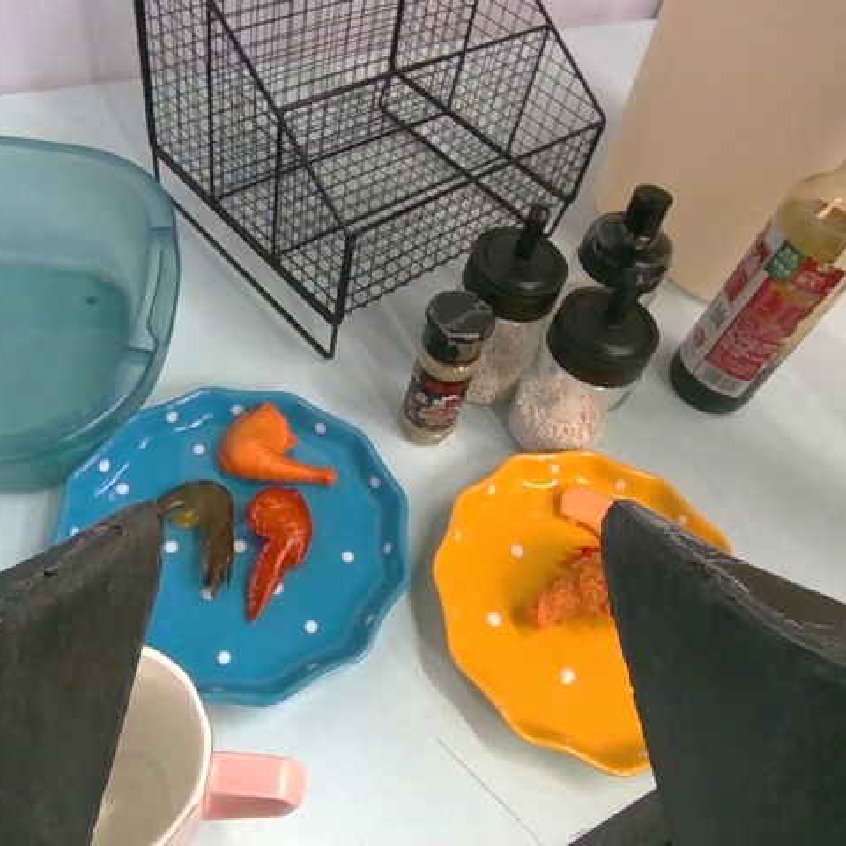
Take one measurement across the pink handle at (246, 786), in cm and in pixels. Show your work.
Actual size ≈ 3.8 cm
Edge pixels: (207, 786), (305, 786)
Size in the image = 305 − 207 = 98 px
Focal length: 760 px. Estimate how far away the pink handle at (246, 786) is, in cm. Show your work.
Distance from the camera = focal length × actual size / size in the image = 760 × 3.8 / 98 = 29.5 cm
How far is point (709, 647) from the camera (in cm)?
9.9
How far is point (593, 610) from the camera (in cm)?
43.1
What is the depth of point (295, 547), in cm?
42.9
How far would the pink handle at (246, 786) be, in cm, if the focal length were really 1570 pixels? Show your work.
Distance from the camera = focal length × actual size / size in the image = 1570 × 3.8 / 98 = 60.9 cm
